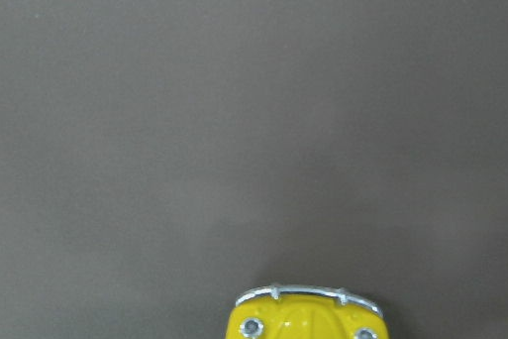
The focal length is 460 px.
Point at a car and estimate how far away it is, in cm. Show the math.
Location: (285, 328)
Edges: (227, 328), (386, 328)
Size in the image = 386 - 227 = 159 px
Real size ≈ 4.5 cm
Depth = focal length * real size / size in the image = 460 * 4.5 / 159 = 13.0 cm
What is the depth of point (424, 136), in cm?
14.5
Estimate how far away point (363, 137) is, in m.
0.147
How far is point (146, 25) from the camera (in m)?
0.149
